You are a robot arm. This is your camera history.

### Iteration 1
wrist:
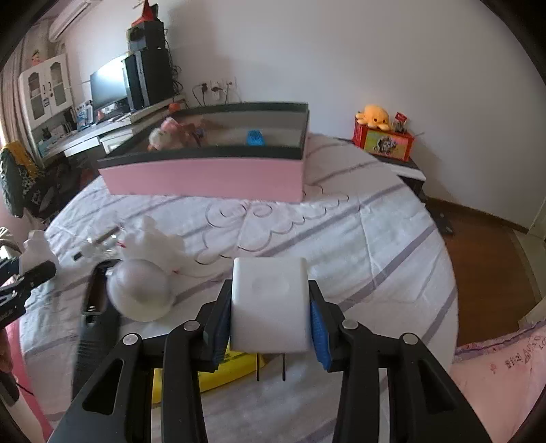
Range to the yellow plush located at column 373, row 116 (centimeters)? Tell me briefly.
I'd say 86.0 cm.

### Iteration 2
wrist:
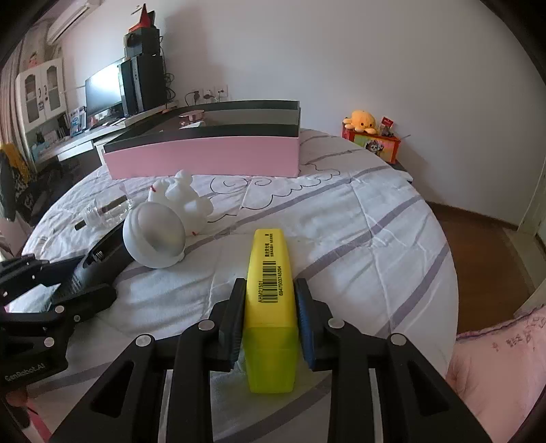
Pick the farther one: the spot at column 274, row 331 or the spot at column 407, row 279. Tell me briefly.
I'd go with the spot at column 407, row 279.

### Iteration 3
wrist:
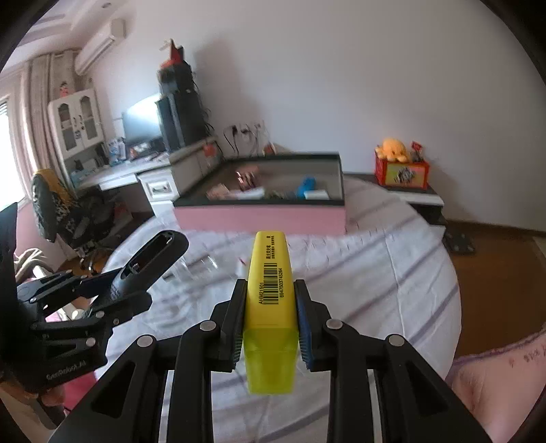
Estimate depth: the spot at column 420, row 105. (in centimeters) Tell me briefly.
86.3 cm from the camera.
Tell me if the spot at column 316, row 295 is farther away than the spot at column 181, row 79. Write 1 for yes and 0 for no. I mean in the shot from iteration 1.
0

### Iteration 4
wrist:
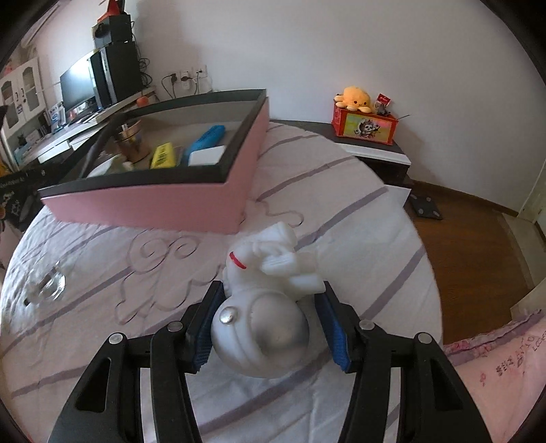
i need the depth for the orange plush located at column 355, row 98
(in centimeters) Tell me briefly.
Looks like 79.4 cm.
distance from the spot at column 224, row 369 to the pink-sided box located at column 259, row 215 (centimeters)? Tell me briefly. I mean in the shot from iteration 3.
Roughly 24.3 cm in a straight line.
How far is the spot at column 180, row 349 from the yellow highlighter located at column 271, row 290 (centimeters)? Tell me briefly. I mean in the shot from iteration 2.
It comes to 5.2 cm.
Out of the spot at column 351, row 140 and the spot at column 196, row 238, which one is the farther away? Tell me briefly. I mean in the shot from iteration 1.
Looks like the spot at column 351, row 140.
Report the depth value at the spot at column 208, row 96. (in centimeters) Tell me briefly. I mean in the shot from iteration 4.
That's 27.1 cm.
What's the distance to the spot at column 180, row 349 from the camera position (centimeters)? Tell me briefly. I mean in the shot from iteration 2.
It's about 6.1 cm away.
